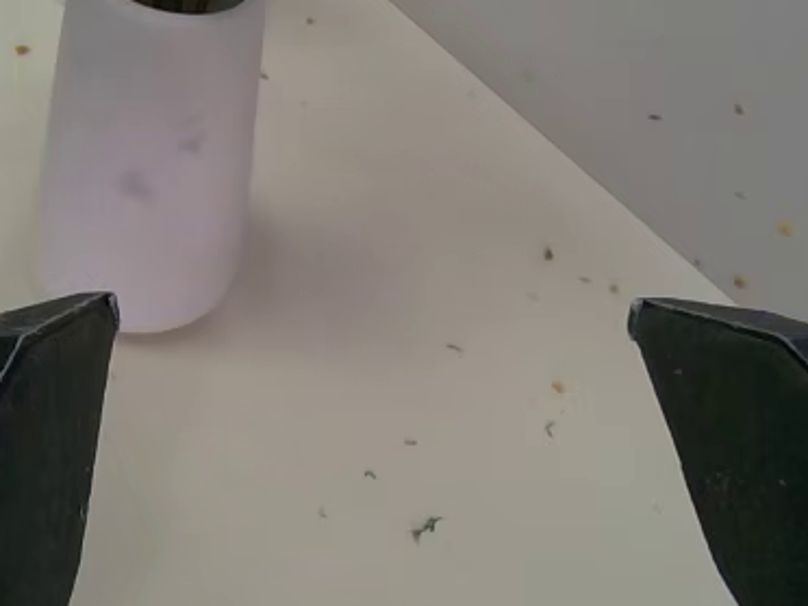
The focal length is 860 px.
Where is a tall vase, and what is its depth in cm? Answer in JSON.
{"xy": [155, 94], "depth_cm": 24.6}
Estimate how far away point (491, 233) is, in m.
0.414
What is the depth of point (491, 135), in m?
0.464
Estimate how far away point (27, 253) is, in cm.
33.5
